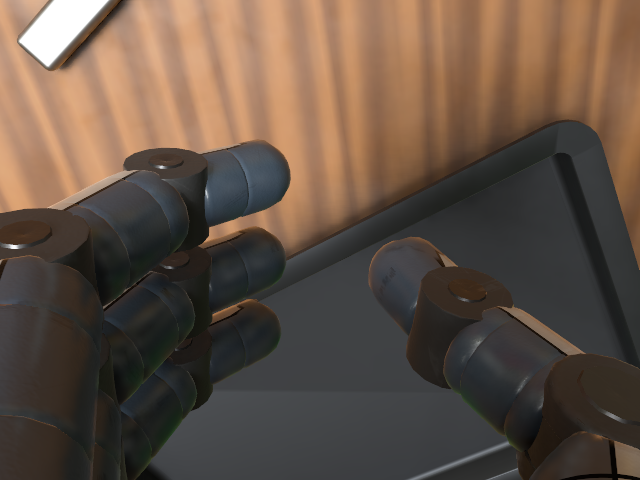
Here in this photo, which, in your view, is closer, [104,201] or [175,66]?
[104,201]

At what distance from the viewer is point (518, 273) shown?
389 mm

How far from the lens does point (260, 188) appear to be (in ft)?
0.371

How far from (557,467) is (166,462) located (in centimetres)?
46.7

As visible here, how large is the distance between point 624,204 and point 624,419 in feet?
1.097

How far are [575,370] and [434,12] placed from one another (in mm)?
257

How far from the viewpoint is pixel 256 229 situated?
13.1 centimetres

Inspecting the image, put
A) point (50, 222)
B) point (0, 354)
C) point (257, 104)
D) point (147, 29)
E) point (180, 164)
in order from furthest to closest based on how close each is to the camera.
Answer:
point (257, 104) > point (147, 29) > point (180, 164) > point (50, 222) > point (0, 354)

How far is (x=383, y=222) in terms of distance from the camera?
332 millimetres

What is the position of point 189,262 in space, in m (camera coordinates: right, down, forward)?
(-0.028, 0.005, 0.115)

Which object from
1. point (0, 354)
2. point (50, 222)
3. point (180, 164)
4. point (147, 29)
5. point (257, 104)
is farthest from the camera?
point (257, 104)

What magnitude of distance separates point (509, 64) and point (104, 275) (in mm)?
297

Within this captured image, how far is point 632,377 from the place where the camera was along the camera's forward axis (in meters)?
0.091

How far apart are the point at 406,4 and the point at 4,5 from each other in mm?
219

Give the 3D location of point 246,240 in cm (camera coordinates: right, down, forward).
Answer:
(-1.7, 0.0, 12.6)

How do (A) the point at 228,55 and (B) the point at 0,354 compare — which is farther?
(A) the point at 228,55

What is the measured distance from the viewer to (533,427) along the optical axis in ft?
0.302

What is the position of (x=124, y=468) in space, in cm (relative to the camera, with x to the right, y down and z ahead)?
(-3.8, 4.4, 10.3)

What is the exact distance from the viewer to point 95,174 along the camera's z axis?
1.109ft

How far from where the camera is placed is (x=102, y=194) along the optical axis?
88 mm

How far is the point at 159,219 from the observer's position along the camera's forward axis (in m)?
0.092

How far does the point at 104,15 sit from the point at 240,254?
0.734 ft

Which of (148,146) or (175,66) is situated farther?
(148,146)
